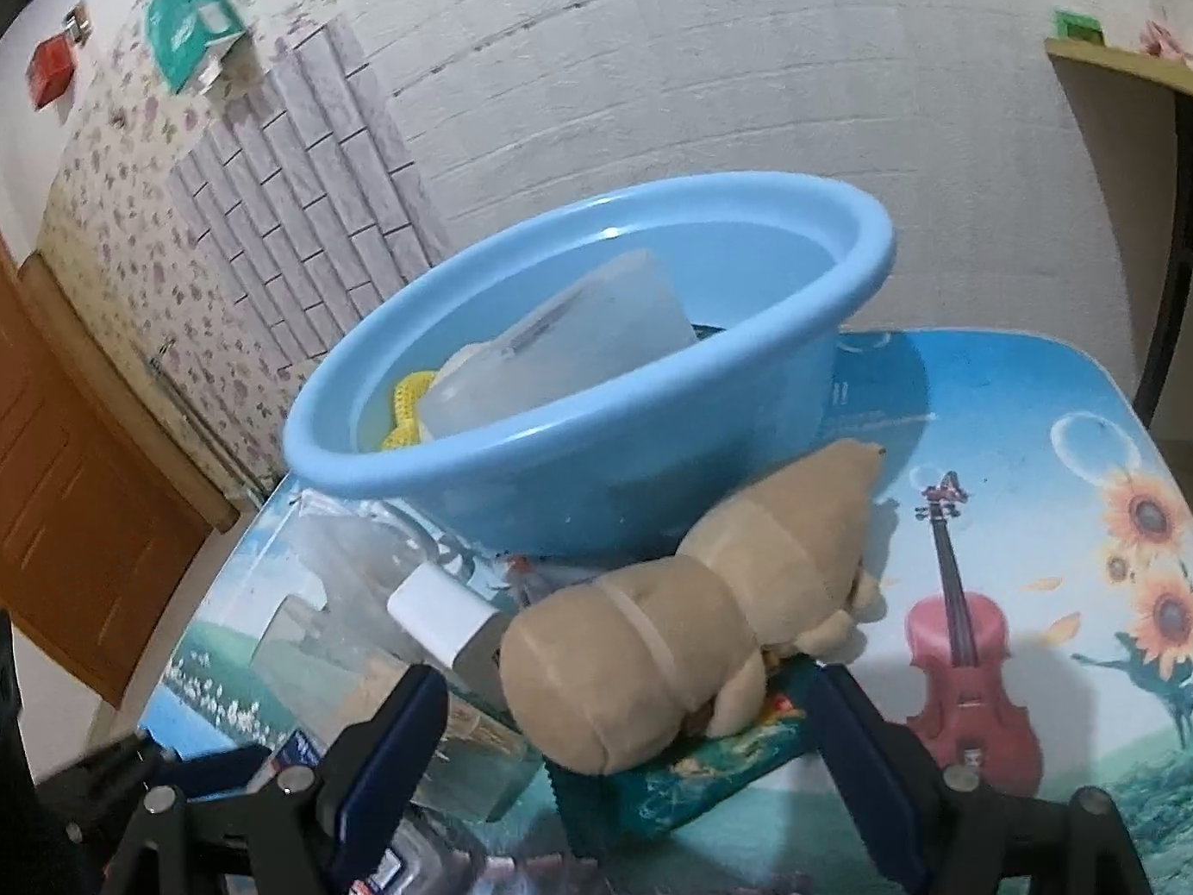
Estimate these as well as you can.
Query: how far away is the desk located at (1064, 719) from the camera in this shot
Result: 10.8 centimetres
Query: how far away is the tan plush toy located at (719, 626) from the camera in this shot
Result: 11.9 centimetres
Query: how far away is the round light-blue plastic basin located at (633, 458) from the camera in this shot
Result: 13.7 centimetres
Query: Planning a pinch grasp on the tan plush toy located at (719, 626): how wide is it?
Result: 4.3 centimetres
